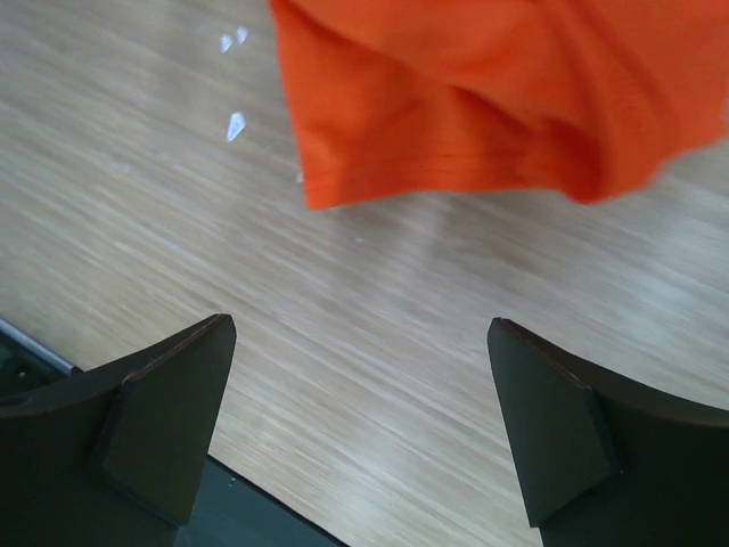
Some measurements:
Measured from the camera, the point at <523, 157> is 18.6 centimeters away.
Measured from the camera, the point at <121, 282> is 30.0 centimeters away.
Measured from the camera, the point at <560, 226> is 19.7 centimeters away.
Measured from the camera, the point at <227, 516> is 32.5 centimeters away.
Measured from the camera, the point at <612, 377> is 9.3 centimeters away.
Measured from the camera, the point at <54, 198> is 30.2 centimeters away.
The point at <698, 255> sits 18.2 centimeters from the camera.
